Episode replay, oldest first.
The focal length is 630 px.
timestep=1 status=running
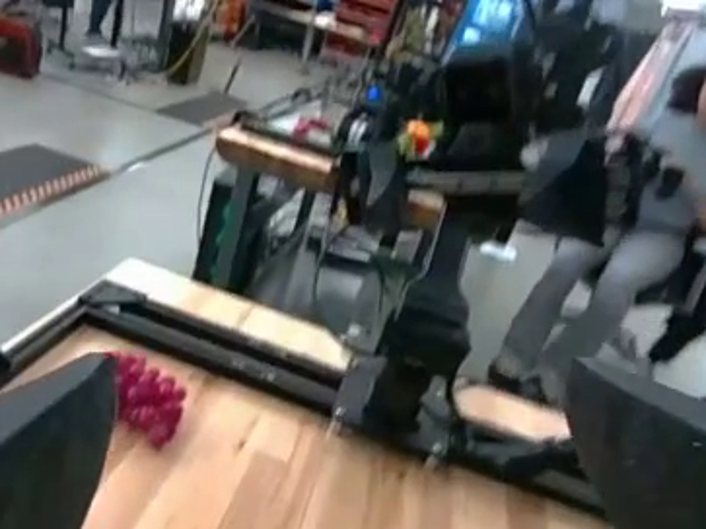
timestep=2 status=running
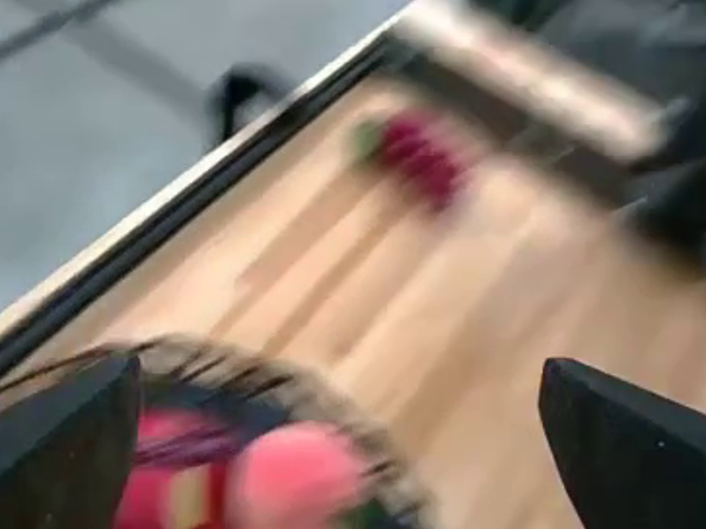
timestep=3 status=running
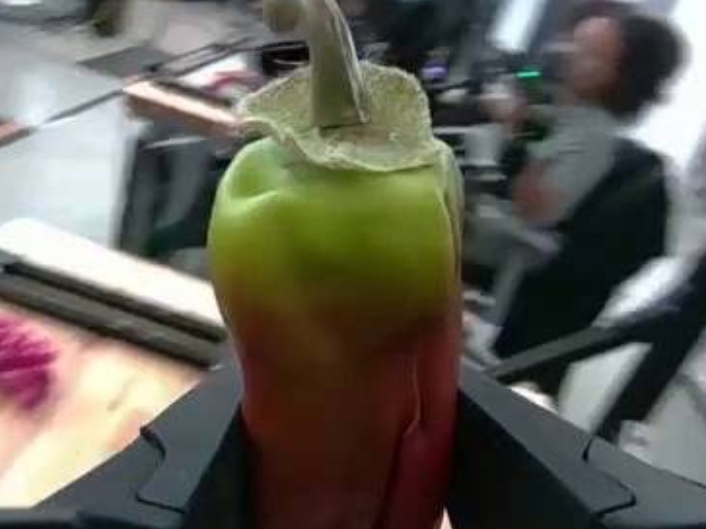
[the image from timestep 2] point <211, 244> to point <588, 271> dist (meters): 0.352
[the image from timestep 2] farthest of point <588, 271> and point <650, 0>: point <650, 0>
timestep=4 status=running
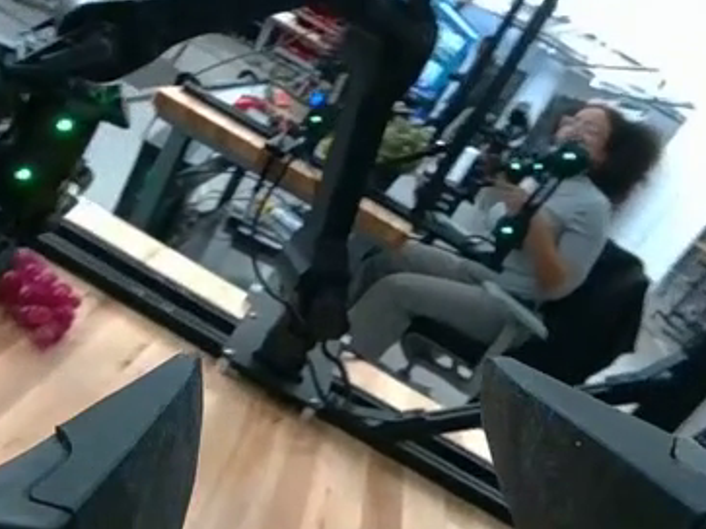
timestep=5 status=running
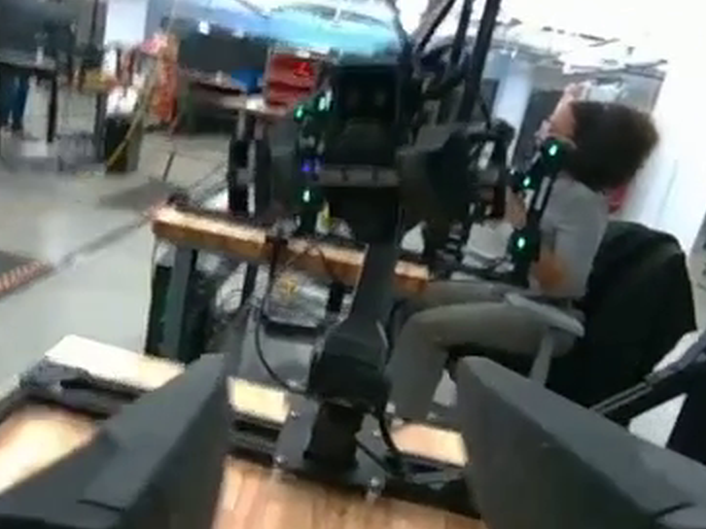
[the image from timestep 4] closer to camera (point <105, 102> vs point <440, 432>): point <105, 102>
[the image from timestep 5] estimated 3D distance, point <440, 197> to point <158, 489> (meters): 0.368
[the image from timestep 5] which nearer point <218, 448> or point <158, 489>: point <158, 489>
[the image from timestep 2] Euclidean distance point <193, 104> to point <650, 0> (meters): 1.682
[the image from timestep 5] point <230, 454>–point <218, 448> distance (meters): 0.653
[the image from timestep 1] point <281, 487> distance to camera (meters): 0.569
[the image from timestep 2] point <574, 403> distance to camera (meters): 0.098
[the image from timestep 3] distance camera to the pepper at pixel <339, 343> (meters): 0.079
